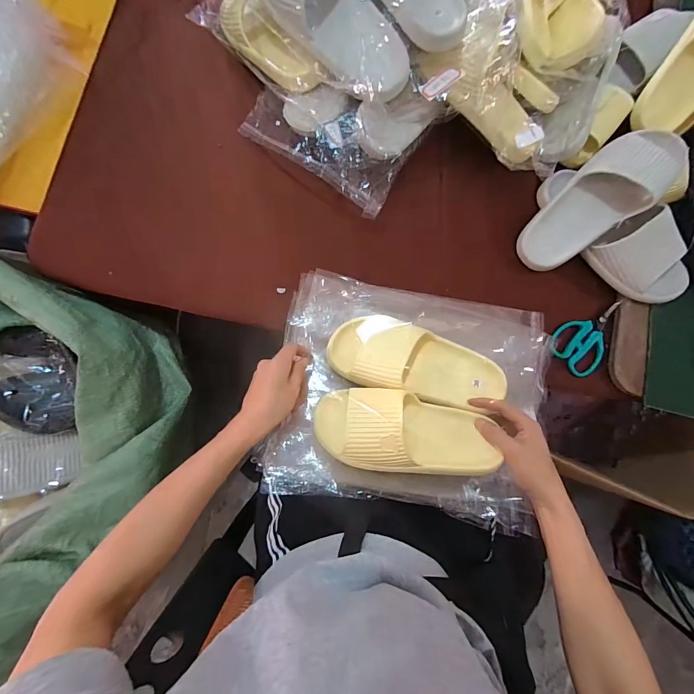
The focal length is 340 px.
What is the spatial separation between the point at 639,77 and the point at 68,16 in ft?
3.313

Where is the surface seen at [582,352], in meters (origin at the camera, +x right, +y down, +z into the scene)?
(0.387, 0.009, 0.555)

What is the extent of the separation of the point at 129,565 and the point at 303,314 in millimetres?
346

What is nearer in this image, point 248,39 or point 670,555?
point 248,39

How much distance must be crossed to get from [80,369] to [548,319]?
76.5 centimetres

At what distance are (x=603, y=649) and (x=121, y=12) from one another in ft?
3.563

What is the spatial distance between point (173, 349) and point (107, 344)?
0.137 m

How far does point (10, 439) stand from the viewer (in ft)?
1.741

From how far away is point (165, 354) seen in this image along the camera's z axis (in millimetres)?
598

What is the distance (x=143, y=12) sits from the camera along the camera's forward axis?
0.569 meters

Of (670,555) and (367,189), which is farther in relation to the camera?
(670,555)

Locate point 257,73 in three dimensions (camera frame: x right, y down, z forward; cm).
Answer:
(-13.7, -41.8, 51.6)

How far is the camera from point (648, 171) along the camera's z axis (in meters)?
0.500

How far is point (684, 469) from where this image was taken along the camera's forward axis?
28.01 inches

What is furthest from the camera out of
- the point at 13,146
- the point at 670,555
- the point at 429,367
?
the point at 670,555

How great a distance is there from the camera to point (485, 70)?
1.566ft

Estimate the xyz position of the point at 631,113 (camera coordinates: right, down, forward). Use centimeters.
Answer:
(48.6, -40.0, 57.9)

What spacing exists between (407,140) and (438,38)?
0.123 meters

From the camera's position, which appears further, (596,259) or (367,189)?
(596,259)

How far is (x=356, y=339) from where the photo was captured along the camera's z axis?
469 mm

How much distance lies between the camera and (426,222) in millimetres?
569

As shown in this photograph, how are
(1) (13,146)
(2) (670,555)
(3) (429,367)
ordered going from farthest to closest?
1. (2) (670,555)
2. (1) (13,146)
3. (3) (429,367)

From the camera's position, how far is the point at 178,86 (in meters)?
0.560
